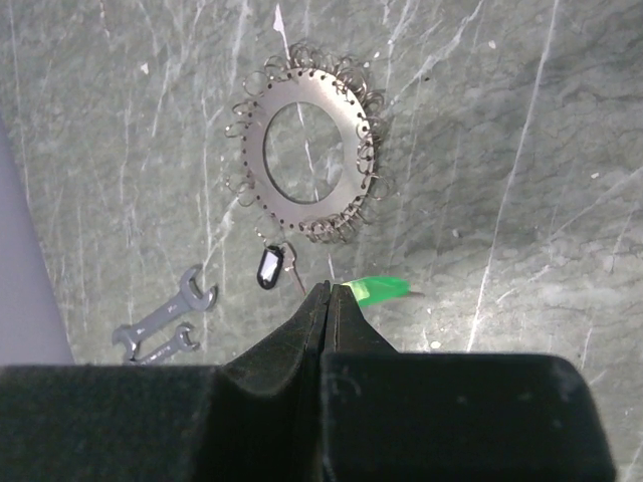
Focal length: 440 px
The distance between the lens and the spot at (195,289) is 49 cm.
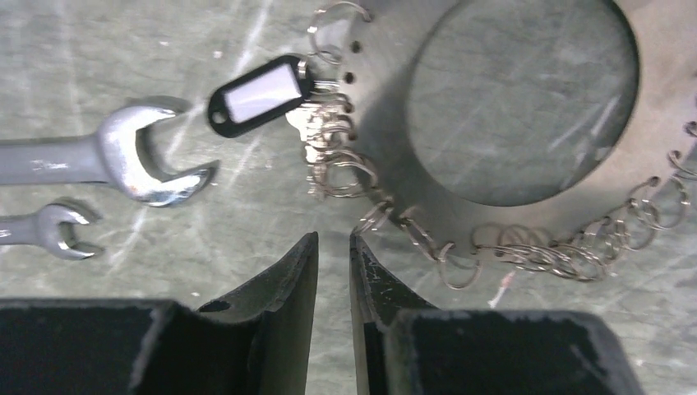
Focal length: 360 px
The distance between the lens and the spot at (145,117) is 15 cm.
